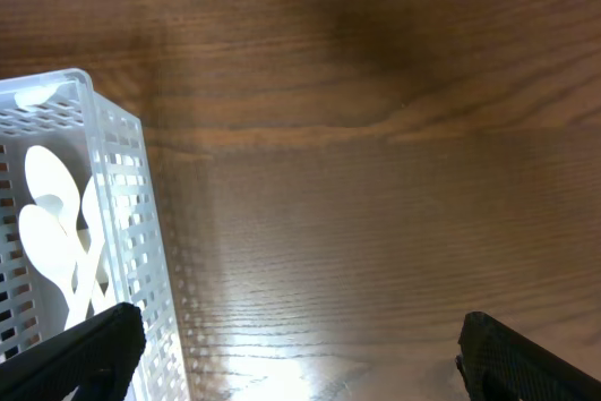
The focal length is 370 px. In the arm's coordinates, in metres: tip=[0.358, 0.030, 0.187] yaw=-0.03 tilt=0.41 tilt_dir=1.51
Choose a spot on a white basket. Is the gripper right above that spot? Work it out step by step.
White basket: at (9, 114)
Going straight down, the gripper lands at: (297, 241)
Gap right in the image ≈ -0.187 m
Gap up in the image ≈ 0.087 m
Image right, in the arm's axes = (cos(yaw), sin(yaw)) = (cos(-0.03), sin(-0.03)) = (1.000, -0.030)
Image up, in the arm's axes = (-sin(yaw), cos(yaw)) = (0.030, 1.000)
Move = gap right · image right + gap up · image up = -0.187 · (1.000, -0.030) + 0.087 · (0.030, 1.000) = (-0.184, 0.093) m
New position = tip + move = (0.358, 0.030) + (-0.184, 0.093) = (0.174, 0.123) m
Distance to move = √((-0.184)² + 0.093²) = 0.206 m
Lined up (within 0.02 m)? 0.206 ≥ 0.02, so no
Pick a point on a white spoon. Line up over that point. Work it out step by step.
White spoon: at (51, 185)
Going straight down, the gripper lands at: (297, 241)
Gap right in the image ≈ -0.188 m
Gap up in the image ≈ 0.043 m
Image right, in the arm's axes = (cos(yaw), sin(yaw)) = (cos(-0.03), sin(-0.03)) = (1.000, -0.030)
Image up, in the arm's axes = (-sin(yaw), cos(yaw)) = (0.030, 1.000)
Move = gap right · image right + gap up · image up = -0.188 · (1.000, -0.030) + 0.043 · (0.030, 1.000) = (-0.187, 0.049) m
New position = tip + move = (0.358, 0.030) + (-0.187, 0.049) = (0.171, 0.079) m
Distance to move = √((-0.187)² + 0.049²) = 0.193 m
Lined up already (within 0.02 m)? 0.193 ≥ 0.02, so no
